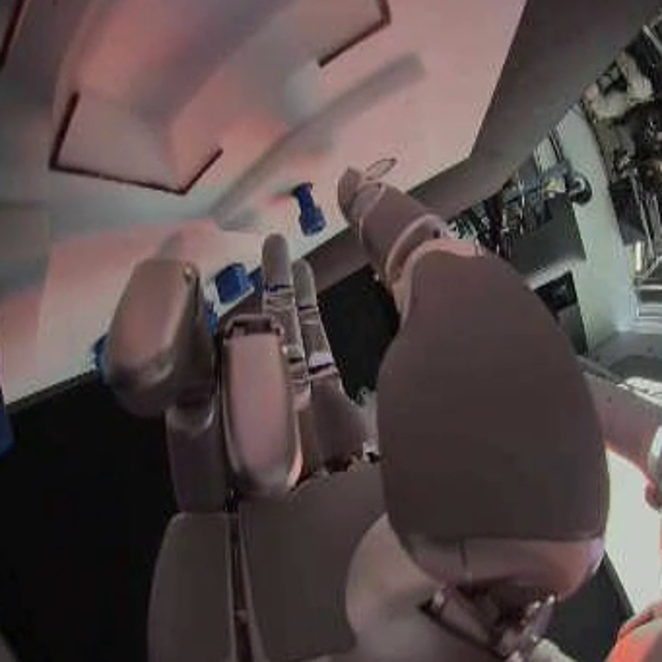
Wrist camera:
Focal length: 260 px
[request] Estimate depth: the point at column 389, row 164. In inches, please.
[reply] 5.6
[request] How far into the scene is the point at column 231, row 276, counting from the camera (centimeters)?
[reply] 17.5
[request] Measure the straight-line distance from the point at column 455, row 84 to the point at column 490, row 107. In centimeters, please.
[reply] 6.6
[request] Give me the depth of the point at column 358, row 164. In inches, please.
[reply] 5.2
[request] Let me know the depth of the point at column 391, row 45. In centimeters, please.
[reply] 6.5
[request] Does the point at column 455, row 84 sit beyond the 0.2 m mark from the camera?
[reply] No.
